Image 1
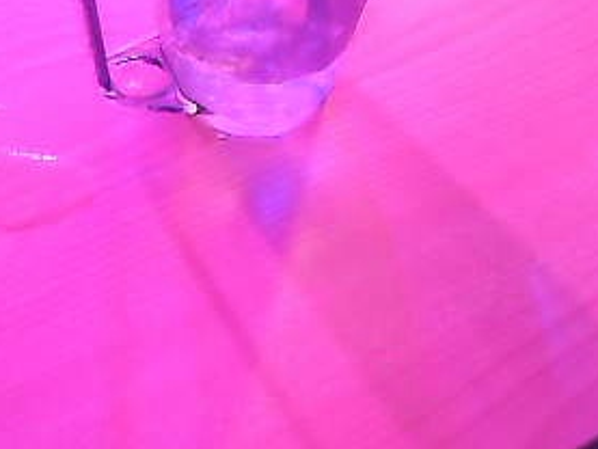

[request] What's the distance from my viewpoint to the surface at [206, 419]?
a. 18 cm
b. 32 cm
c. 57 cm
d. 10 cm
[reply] b. 32 cm
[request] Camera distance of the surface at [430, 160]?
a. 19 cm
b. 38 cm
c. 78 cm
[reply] b. 38 cm
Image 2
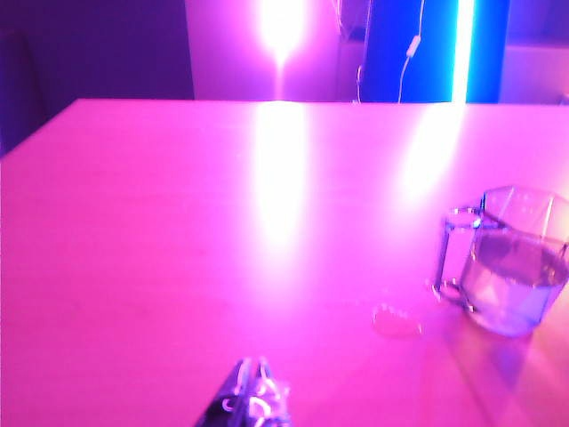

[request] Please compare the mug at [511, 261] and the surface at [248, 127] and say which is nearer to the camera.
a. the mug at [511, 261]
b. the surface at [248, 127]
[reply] a. the mug at [511, 261]
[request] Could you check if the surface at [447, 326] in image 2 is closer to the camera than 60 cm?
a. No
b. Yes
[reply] b. Yes
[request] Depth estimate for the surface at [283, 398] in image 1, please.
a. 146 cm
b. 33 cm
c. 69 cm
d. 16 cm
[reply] b. 33 cm
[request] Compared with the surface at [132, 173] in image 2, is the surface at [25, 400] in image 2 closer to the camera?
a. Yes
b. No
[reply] a. Yes
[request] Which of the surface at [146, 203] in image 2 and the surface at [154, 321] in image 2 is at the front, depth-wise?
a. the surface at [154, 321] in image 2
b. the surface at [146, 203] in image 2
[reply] a. the surface at [154, 321] in image 2
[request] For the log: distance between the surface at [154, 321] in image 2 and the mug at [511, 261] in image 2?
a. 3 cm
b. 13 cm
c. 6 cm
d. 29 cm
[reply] d. 29 cm
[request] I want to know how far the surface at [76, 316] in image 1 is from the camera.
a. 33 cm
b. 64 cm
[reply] a. 33 cm
